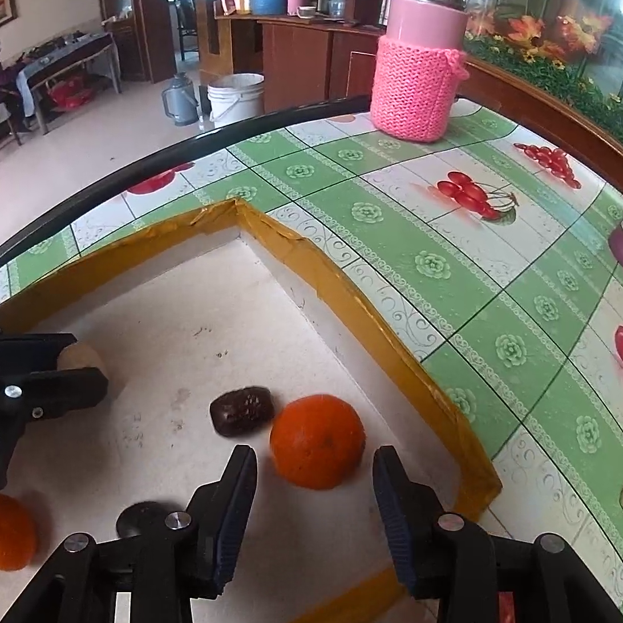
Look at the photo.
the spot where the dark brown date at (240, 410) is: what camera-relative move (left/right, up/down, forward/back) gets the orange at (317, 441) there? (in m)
0.029 m to the left; 0.008 m up; 0.017 m forward

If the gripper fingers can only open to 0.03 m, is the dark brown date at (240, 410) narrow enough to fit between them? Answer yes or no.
Yes

